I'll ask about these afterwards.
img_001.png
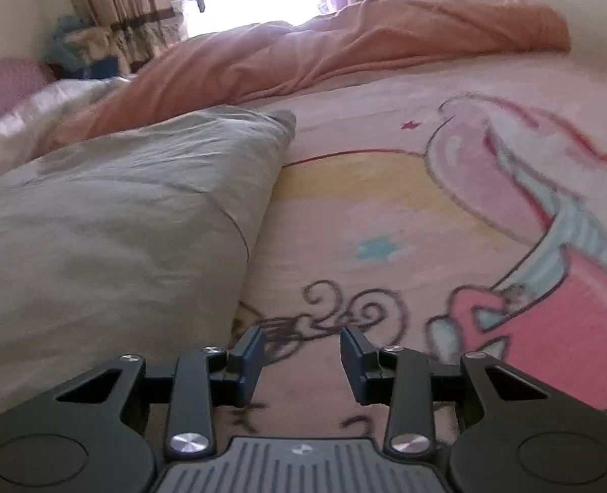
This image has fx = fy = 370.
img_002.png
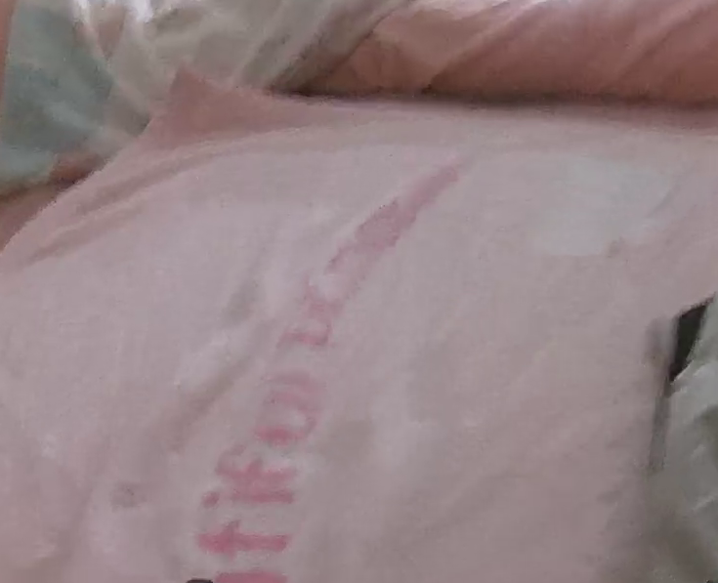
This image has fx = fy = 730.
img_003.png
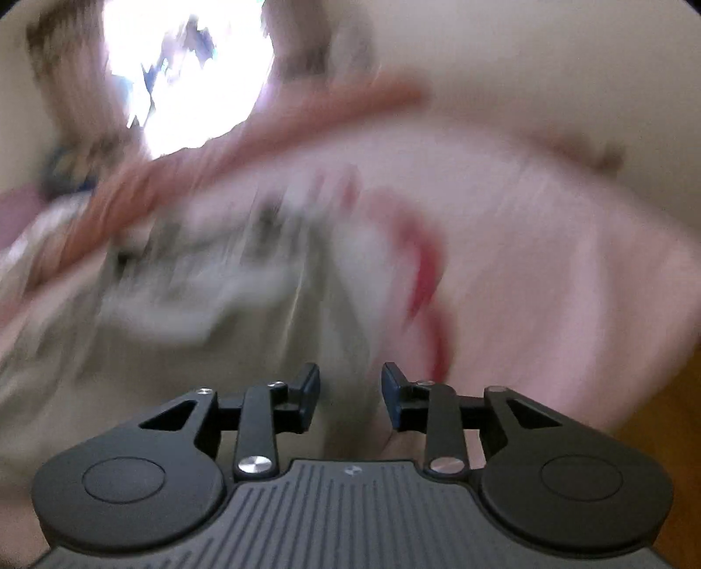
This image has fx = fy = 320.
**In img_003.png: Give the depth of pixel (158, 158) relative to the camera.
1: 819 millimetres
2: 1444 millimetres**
1: 819 millimetres

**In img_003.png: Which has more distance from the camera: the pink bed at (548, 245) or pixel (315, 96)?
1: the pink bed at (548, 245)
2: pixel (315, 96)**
2: pixel (315, 96)

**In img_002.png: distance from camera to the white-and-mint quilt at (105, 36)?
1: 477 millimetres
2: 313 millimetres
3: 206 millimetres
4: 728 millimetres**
4: 728 millimetres

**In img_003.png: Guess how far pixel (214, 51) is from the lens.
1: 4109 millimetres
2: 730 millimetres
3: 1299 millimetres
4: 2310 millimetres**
4: 2310 millimetres

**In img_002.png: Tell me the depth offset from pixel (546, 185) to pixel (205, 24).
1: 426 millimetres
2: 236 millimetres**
2: 236 millimetres

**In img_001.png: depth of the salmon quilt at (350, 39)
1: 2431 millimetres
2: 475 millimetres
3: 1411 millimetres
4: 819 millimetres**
4: 819 millimetres

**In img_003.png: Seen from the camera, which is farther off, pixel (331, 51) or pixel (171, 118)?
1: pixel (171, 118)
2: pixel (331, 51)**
1: pixel (171, 118)

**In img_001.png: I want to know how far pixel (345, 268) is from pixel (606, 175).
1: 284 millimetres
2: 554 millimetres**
1: 284 millimetres

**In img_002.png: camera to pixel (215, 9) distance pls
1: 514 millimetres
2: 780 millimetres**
2: 780 millimetres

